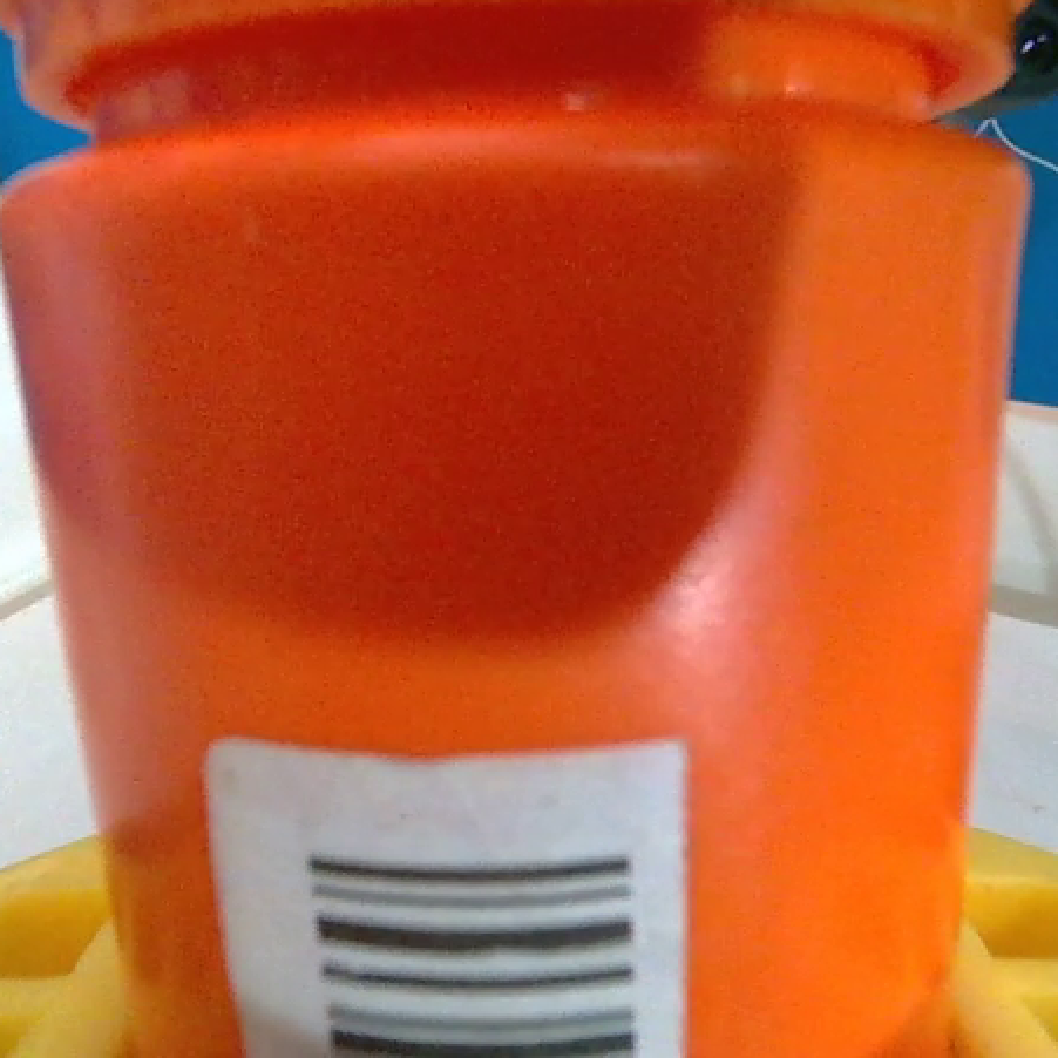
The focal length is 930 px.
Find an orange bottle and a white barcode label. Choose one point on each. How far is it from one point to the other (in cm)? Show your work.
Orange bottle: at (514, 308), depth ≈ 4.3 cm
White barcode label: at (472, 906), depth ≈ 4.8 cm
Offset in the image plane ≈ 3.0 cm
Depth offset = 4.8 − 4.3 = 0.5 cm
Distance = √(offset in the image plane² + depth offset²) = √(3.0² + 0.5²) = 3.0 cm
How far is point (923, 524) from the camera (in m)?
0.050
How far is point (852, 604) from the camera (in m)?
0.048
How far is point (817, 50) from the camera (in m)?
0.047
